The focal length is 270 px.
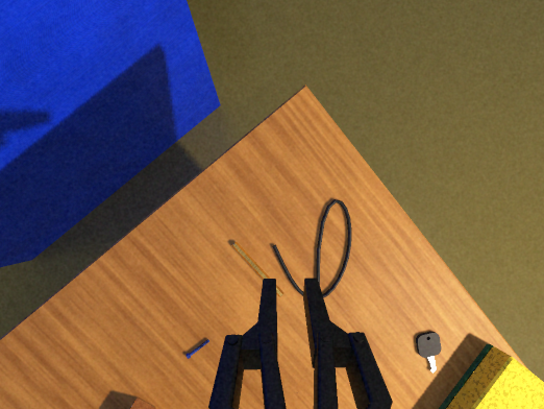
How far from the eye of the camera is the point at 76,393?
0.838 ft

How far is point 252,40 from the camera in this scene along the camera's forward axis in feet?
2.901

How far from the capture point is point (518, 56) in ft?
3.110

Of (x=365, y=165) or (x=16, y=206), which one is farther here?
(x=16, y=206)

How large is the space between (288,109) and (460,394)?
0.354 metres

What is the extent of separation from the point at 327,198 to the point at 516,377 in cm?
26.5

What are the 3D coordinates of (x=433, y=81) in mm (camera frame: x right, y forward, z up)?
(549, 925, 416)

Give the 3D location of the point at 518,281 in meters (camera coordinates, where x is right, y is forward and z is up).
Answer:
(0.901, 0.940, -0.281)

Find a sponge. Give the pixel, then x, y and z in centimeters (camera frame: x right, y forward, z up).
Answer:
(494,406), at (22.6, 25.4, -20.5)

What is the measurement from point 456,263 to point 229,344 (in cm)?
106.6

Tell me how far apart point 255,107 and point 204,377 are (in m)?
0.786

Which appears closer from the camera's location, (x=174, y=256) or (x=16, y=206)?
(x=174, y=256)

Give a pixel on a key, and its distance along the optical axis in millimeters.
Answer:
[428,347], 277 millimeters

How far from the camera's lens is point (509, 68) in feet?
3.100

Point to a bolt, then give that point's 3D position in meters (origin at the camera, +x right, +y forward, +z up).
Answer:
[190, 354], at (-0.082, 0.260, -0.150)

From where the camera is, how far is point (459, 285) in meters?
0.284

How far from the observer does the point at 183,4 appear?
446mm

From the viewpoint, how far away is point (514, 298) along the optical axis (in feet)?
3.076

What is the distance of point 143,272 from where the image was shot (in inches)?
10.30
